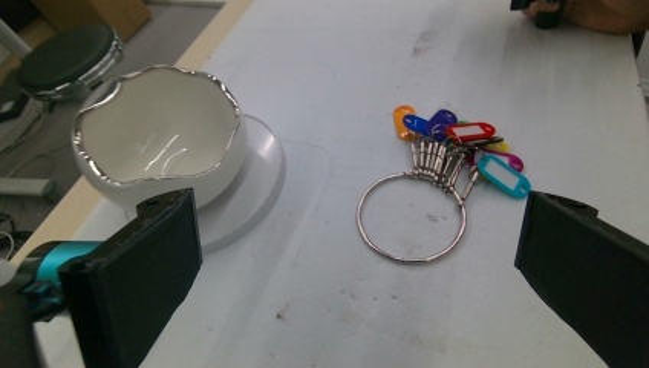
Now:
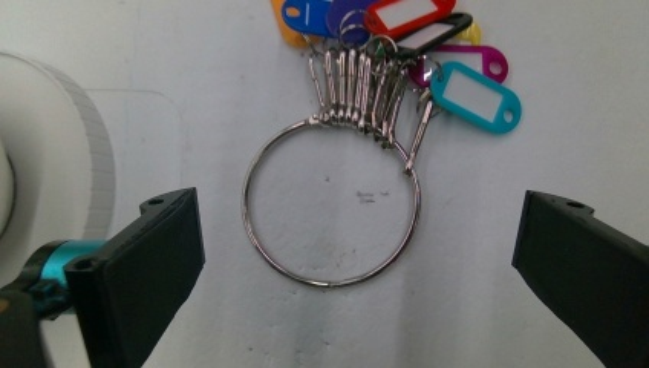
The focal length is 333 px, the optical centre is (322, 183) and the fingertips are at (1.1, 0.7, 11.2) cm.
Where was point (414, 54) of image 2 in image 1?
[470, 146]
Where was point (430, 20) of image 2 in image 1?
[480, 137]
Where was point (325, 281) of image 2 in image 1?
[401, 257]
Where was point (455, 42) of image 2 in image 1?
[494, 149]
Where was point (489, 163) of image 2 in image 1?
[510, 212]
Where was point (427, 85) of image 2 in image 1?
[475, 163]
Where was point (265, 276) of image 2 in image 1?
[362, 251]
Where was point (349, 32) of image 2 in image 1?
[436, 135]
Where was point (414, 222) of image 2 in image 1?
[461, 235]
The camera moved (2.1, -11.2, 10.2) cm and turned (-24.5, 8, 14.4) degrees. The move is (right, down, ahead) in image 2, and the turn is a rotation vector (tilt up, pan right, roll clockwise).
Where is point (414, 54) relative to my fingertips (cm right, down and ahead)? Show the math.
Same point in image 1: (470, 146)
Lens distortion: small
Without the rotation = (470, 146) rotated by (24.5, -8, -14.4) degrees = (403, -45)
Parallax in y = -45 − 54 = -99 px
Pixels from centre = -45 − 183 = -228 px
Depth = (focal length × move down − pixels from centre × move ahead) ÷ parallax = (333 × (-11.2) − (-228) × 10.2) ÷ (-99) = (-3729.6 − (-2325.6)) ÷ (-99) = -1404 ÷ (-99) = 14.2 cm
Right of the camera = (x − centre x) × depth ÷ focal length = (414 − 322) × 14.2 ÷ 333 = 3.9 cm
Down from the camera = (y − centre y) × depth ÷ focal length = (54 − 183) × 14.2 ÷ 333 = -5.5 cm
From the fingertips = (right, down, depth) − fingertips = (3.9, -5.5, 14.2) − (1.1, 0.7, 11.2) = (2.8, -6.2, 3.0) cm
If I closed now, would that point be between the fingertips? no
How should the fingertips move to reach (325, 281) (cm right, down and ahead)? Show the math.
Same point in image 1: (401, 257)
Lens distortion: small
Without the rotation = (401, 257) rotated by (24.5, -8, -14.4) degrees = (351, 98)
Parallax in y = 98 − 281 = -183 px
Pixels from centre = 98 − 183 = -85 px
Depth = (focal length × move down − pixels from centre × move ahead) ÷ parallax = (333 × (-11.2) − (-85) × 10.2) ÷ (-183) = (-3729.6 − (-867)) ÷ (-183) = -2862.6 ÷ (-183) = 15.6 cm
Right of the camera = (x − centre x) × depth ÷ focal length = (325 − 322) × 15.6 ÷ 333 = 0.1 cm
Down from the camera = (y − centre y) × depth ÷ focal length = (281 − 183) × 15.6 ÷ 333 = 4.6 cm
From the fingertips = (right, down, depth) − fingertips = (0.1, 4.6, 15.6) − (1.1, 0.7, 11.2) = (-1.0, 3.9, 4.4) cm
If I closed now, would that point be between the fingertips? no
